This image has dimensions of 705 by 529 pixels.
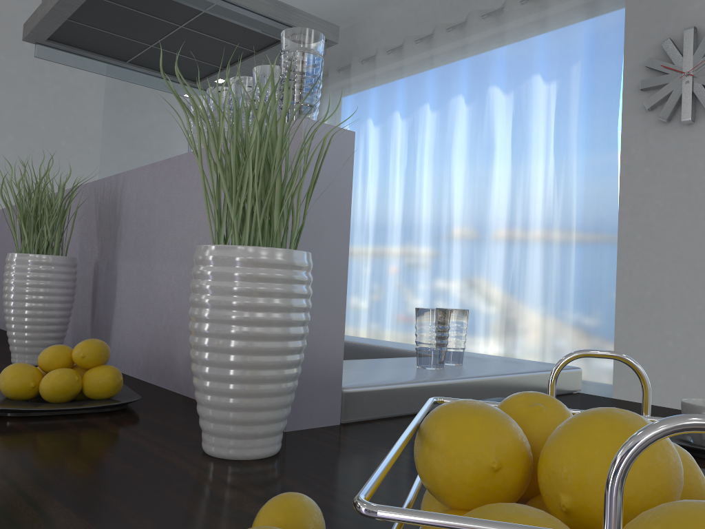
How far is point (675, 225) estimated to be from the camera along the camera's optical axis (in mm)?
3220

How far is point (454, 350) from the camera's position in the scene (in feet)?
4.20

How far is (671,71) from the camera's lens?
3.24m

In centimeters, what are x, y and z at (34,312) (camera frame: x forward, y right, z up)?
(133, -69, -10)

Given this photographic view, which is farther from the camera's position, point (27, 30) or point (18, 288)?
point (27, 30)

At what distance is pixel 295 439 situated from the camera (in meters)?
0.82

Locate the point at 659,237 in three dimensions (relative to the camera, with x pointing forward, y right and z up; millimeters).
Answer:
(3275, 1649, 142)

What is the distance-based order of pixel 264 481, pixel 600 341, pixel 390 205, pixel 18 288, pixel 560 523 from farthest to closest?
pixel 390 205 > pixel 600 341 > pixel 18 288 > pixel 264 481 > pixel 560 523

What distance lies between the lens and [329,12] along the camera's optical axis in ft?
17.6

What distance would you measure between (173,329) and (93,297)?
0.46 meters

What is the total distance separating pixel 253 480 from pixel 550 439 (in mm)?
449

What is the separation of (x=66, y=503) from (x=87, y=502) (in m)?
0.02

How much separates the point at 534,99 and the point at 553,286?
1.25m

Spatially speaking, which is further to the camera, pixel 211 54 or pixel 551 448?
pixel 211 54

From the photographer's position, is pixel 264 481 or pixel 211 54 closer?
pixel 264 481

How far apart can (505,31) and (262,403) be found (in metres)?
4.07

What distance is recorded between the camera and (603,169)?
11.8 feet

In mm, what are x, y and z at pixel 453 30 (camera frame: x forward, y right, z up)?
(4608, 761, 1764)

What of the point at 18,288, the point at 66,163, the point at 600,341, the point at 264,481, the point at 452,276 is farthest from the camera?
the point at 452,276

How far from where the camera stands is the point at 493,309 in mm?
4153

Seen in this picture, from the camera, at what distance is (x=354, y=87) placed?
5355 mm

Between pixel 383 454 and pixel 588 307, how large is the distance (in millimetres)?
3144

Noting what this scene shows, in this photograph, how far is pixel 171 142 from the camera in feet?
17.2
